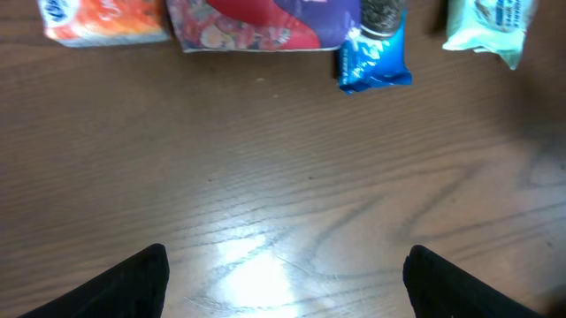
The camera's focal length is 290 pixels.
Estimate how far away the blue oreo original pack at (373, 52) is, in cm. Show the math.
Actual size ≈ 4.8 cm
Endpoints: (339, 58), (403, 48)
Size in the image = √((403 − 339)² + (58 − 48)²) = 65 px
Depth = focal length × actual size / size in the image = 290 × 4.8 / 65 = 21.4 cm
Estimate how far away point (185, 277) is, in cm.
24.5
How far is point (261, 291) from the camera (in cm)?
25.8
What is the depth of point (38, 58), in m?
0.21
